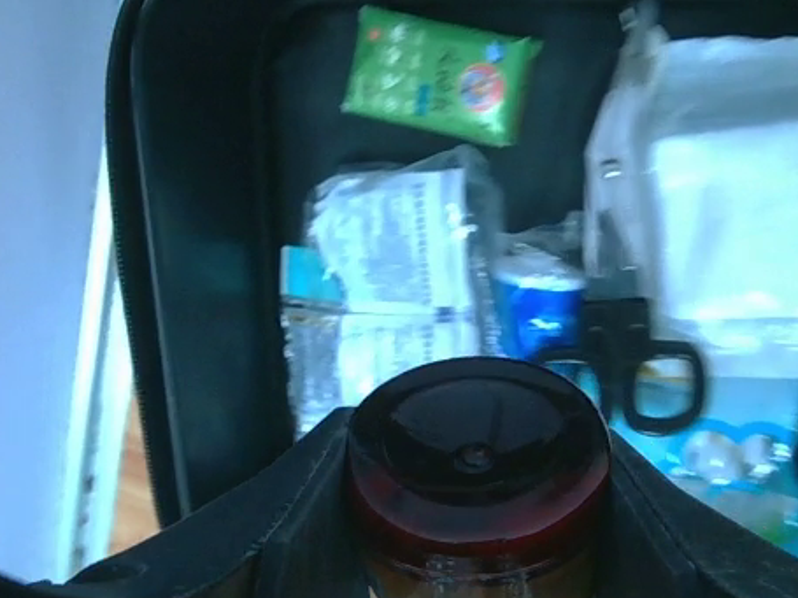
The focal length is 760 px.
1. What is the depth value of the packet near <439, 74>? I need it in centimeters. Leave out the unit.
24.8
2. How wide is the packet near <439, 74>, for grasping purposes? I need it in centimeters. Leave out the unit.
3.4
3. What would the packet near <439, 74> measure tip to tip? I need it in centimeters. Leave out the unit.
5.7
